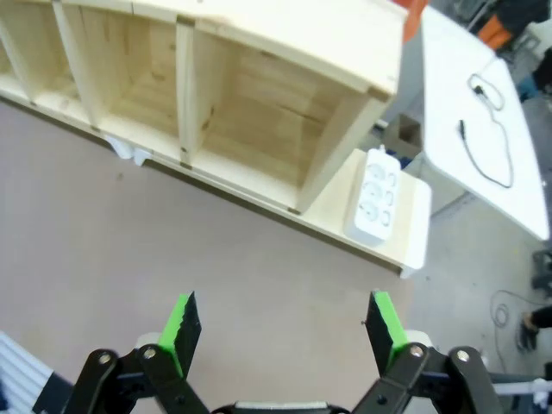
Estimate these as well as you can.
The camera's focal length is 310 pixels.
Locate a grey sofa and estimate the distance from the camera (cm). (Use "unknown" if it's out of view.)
unknown
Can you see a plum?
No.
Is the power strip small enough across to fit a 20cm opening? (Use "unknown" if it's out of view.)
Yes.
